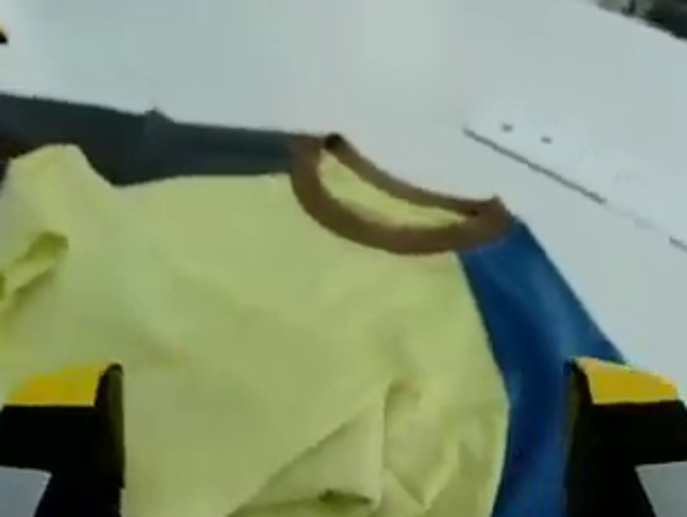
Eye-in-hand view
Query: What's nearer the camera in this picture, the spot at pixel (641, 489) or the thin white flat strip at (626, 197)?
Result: The spot at pixel (641, 489)
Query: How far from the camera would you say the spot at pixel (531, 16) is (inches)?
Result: 23 in
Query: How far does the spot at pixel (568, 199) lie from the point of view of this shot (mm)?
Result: 295 mm
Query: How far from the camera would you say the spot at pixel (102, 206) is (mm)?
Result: 264 mm
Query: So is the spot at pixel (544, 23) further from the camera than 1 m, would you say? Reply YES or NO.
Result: NO
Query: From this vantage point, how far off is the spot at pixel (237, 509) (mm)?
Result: 142 mm
